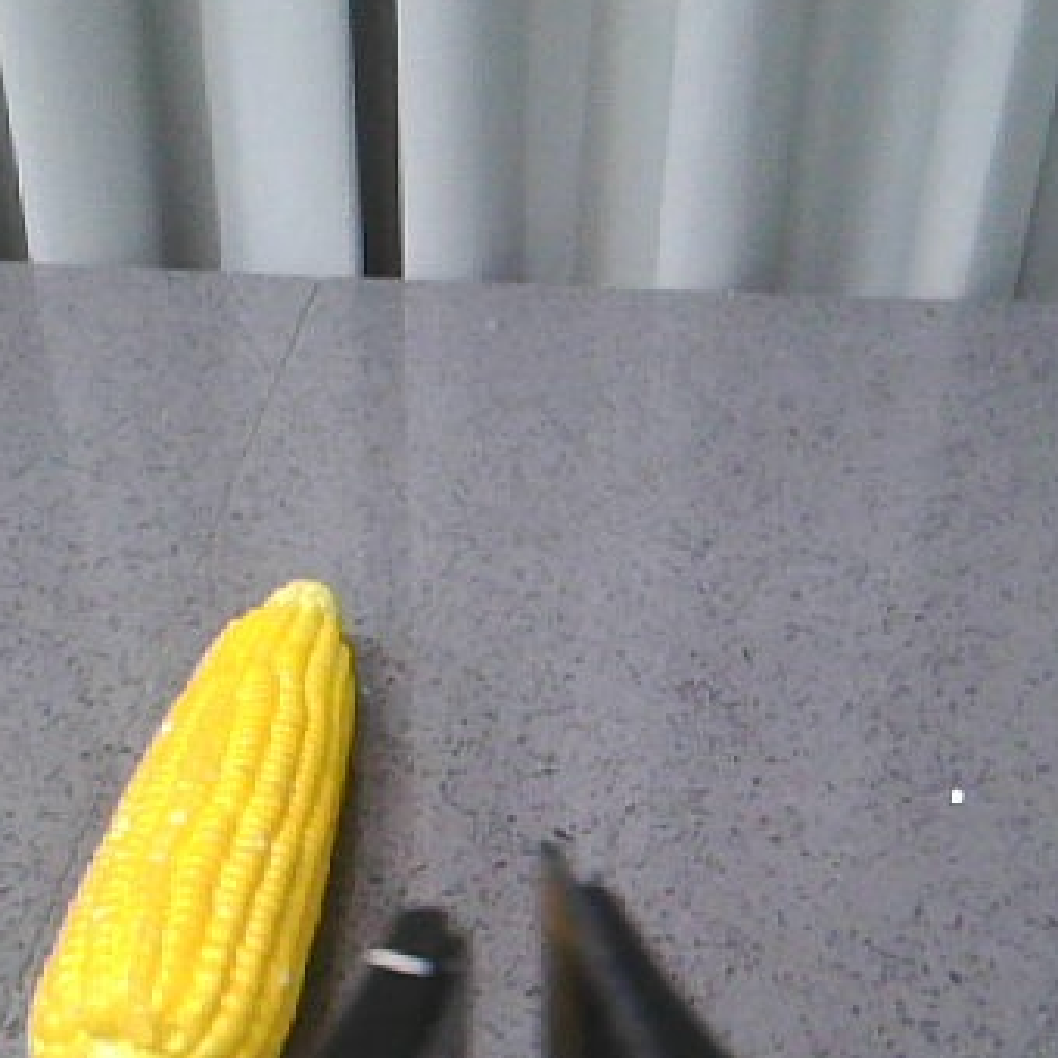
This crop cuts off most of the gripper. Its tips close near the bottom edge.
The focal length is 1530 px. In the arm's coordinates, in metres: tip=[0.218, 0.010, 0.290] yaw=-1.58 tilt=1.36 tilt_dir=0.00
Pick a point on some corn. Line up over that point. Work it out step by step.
Corn: at (163, 1006)
Where the gripper would land: (521, 1019)
Offset right in the picture ≈ -0.070 m
Offset up in the picture ≈ 0.124 m
Picture right, in the arm's axes = (cos(yaw), sin(yaw)) = (cos(-1.58), sin(-1.58)) = (-0.009, -1.000)
Picture up, in the arm's axes = (-sin(yaw), cos(yaw)) = (1.000, -0.009)
Move = offset right * picture right + offset up * picture up = -0.070 * (-0.009, -1.000) + 0.124 * (1.000, -0.009) = (0.125, 0.069) m
Target = tip + move = (0.218, 0.010) + (0.125, 0.069) = (0.343, 0.079) m
Distance to move = sqrt(0.125^2 + 0.069^2) = 0.143 m
Lined up to begin with (within 0.02 m)? 0.143 >= 0.02, so no
